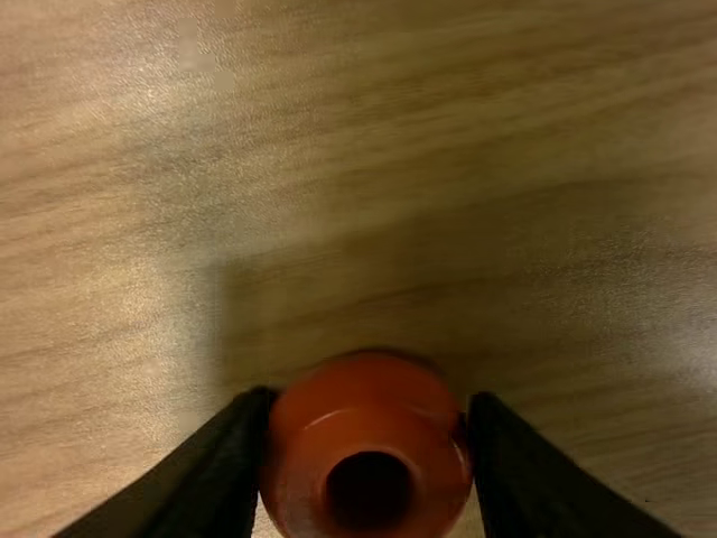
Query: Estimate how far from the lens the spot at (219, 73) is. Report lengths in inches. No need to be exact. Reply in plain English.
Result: The z-distance from the camera to the spot at (219, 73) is 3 inches.
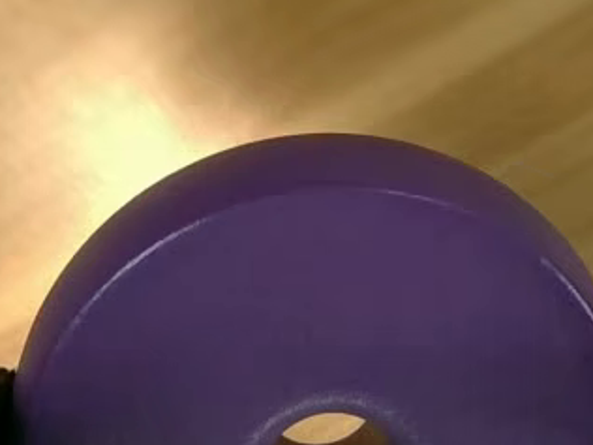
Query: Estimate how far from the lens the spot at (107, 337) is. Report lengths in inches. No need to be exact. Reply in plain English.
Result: The z-distance from the camera to the spot at (107, 337) is 3 inches.
